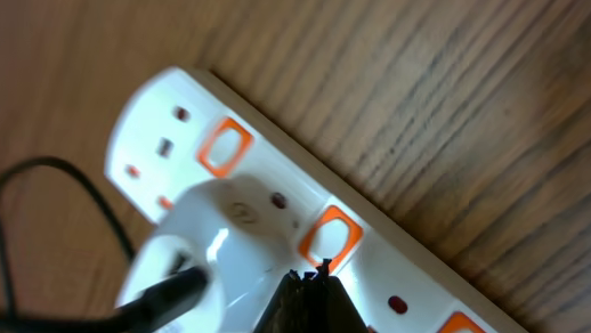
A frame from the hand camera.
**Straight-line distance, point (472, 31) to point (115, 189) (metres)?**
0.20 metres

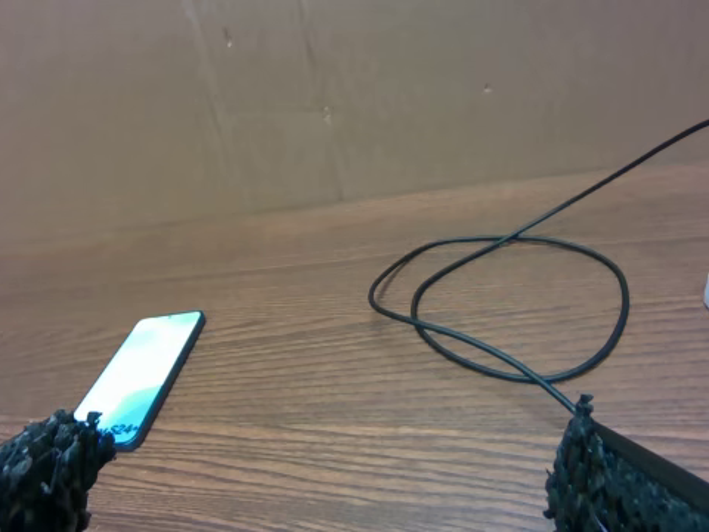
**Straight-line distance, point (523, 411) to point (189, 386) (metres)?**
0.26 metres

